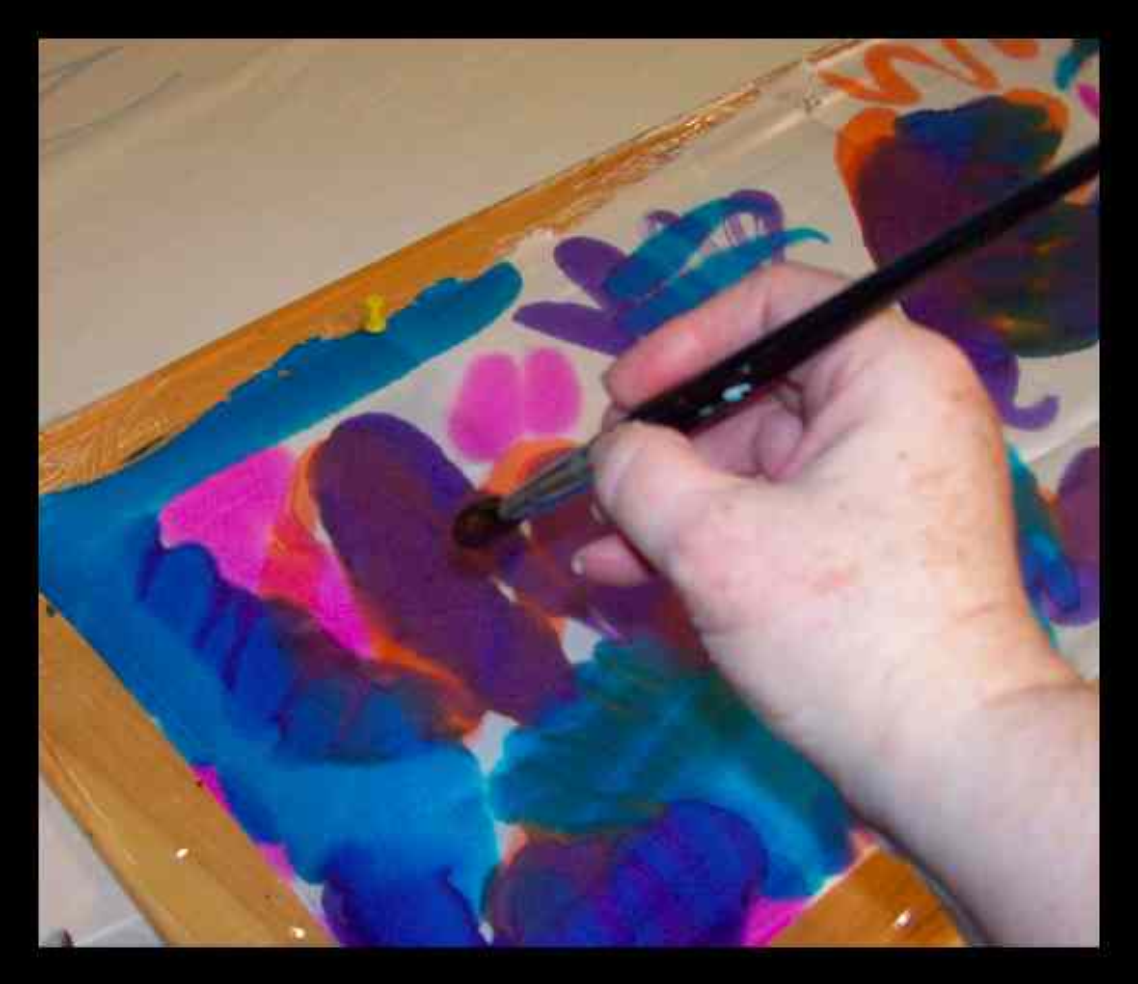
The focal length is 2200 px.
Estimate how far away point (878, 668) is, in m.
0.523
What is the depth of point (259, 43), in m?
0.821
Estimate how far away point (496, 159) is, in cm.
78.2
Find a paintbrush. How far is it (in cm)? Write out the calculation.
Location: (772, 352)
Endpoints: (460, 543), (1096, 161)
Apparent size = √((1096 - 460)² + (543 - 161)²) = 742 px
Actual size ≈ 18.5 cm
Depth = focal length · actual size / apparent size = 2200 · 18.5 / 742 = 54.9 cm
